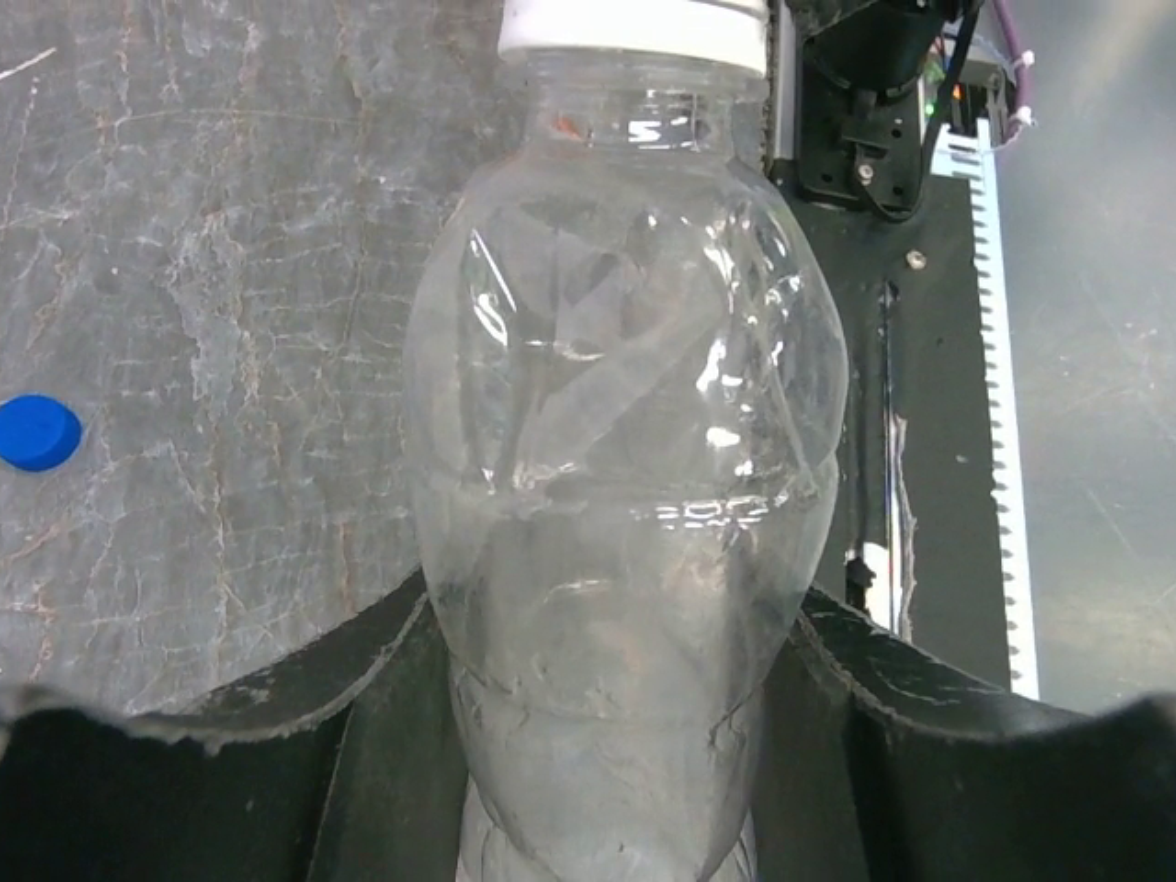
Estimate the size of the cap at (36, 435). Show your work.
Actual size ≈ 3.2 cm
Endpoints: (5, 404), (63, 461)
Size in pixels = √((63 − 5)² + (461 − 404)²) = 81 px
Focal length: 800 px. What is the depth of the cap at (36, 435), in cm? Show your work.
Depth = focal length × actual size ÷ size in pixels = 800 × 3.2 ÷ 81 = 31.6 cm
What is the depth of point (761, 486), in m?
0.09
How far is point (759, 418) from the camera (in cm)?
8.4
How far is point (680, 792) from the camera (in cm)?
9.2
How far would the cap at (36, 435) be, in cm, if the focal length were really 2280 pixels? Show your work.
Depth = focal length × actual size ÷ size in pixels = 2280 × 3.2 ÷ 81 = 90.1 cm
